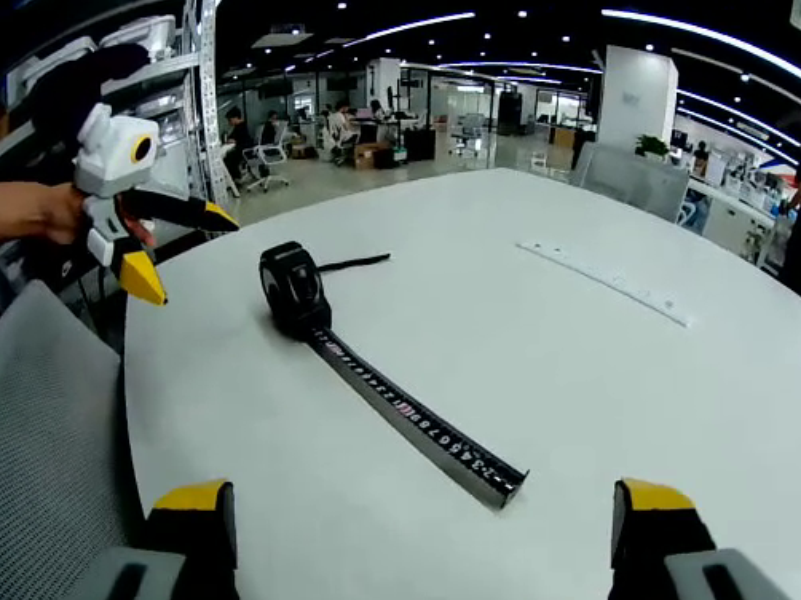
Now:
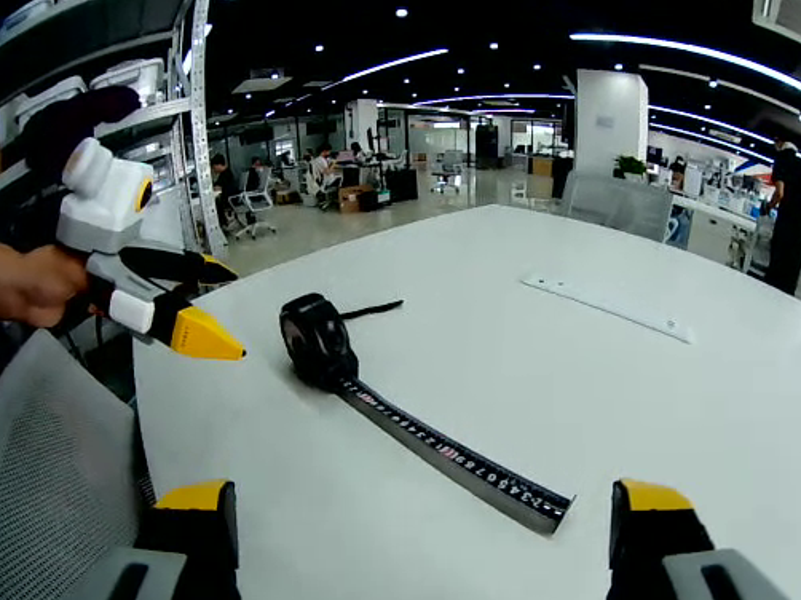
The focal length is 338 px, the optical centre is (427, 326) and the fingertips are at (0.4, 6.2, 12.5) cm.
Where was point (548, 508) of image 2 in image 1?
[499, 480]
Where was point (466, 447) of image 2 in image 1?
[424, 406]
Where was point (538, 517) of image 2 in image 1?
[487, 489]
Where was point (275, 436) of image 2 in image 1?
[243, 382]
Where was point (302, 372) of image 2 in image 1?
[278, 320]
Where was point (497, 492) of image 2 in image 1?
[449, 457]
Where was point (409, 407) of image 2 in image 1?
[377, 361]
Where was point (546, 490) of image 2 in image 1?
[500, 461]
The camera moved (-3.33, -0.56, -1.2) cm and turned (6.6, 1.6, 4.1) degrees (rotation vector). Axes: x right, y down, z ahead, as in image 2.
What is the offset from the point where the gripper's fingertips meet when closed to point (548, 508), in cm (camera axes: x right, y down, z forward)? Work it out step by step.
Same point in image 1: (499, 480)
Lens distortion: too large to triangulate
Estimated depth ≈ 19.4 cm
Right of the camera ≈ 8.2 cm
Down from the camera ≈ 12.3 cm
Offset = (right, down, depth) - fingertips = (8.2, 12.3, 19.4) - (0.4, 6.2, 12.5) = (7.8, 6.1, 6.9) cm
Between the fingers? no
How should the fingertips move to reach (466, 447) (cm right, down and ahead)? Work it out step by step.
Same point in image 1: (424, 406)
Lens distortion: small
Without the rotation = (424, 406) rotated by (-6.6, -1.6, -4.1) degrees = (422, 449)
Disparity in x = 422 - 466 = -44 px
Pixels from centre = 422 - 427 = -5 px
Depth = (focal length * move right - pixels from centre * move ahead) / disparity = (338 * (-3.33) - (-5) * (-1.2)) / (-44) = (-1125.54 - 6) / (-44) = -1131.54 / (-44) = 25.7 cm
Right of the camera ≈ 3.2 cm
Down from the camera ≈ 9.7 cm
Offset = (right, down, depth) - fingertips = (3.2, 9.7, 25.7) - (0.4, 6.2, 12.5) = (2.8, 3.5, 13.2) cm
Between the fingers? no
